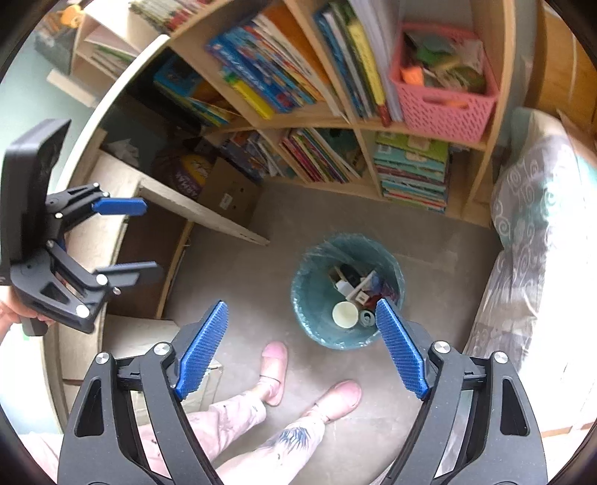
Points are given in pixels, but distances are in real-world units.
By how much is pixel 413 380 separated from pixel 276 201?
925 millimetres

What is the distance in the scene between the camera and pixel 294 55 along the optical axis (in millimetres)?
295

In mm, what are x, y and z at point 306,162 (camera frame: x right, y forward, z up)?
(18, 758, 278)

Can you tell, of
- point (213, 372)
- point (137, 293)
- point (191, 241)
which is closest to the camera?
point (213, 372)

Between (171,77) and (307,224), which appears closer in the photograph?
(171,77)

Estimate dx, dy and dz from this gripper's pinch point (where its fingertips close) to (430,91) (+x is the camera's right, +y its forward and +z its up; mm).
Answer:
(195, 121, 266)

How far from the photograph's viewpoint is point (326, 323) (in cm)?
55.1

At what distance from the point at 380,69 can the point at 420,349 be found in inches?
15.52

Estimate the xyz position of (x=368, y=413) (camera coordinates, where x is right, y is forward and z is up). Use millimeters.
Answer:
(218, 567, -555)

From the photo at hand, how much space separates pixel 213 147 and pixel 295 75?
1.495 feet

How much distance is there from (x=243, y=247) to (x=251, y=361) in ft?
1.554

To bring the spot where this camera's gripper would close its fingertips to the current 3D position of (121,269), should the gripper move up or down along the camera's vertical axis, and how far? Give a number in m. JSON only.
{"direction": "up", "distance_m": 0.019}

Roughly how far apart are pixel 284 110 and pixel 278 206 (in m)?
0.460

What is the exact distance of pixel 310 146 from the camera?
0.676 meters

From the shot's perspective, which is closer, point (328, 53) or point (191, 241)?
point (328, 53)

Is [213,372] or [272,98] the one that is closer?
[272,98]

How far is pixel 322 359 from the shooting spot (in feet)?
2.268

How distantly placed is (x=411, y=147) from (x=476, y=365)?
1.859 ft

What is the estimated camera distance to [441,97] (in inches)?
9.91

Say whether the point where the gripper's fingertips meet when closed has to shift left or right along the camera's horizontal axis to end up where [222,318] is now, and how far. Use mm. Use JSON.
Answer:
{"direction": "left", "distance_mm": 43}

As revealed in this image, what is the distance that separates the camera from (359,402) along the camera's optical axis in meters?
0.592

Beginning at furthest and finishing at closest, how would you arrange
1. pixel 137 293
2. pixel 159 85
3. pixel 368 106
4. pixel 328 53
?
1. pixel 137 293
2. pixel 159 85
3. pixel 368 106
4. pixel 328 53

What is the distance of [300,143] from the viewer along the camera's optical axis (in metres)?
0.664

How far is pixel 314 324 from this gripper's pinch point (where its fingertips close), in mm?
398

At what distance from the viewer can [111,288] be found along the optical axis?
0.353 ft

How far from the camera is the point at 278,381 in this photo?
0.686 meters

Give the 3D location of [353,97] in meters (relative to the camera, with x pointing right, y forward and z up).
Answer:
(0.101, 0.377, 0.286)
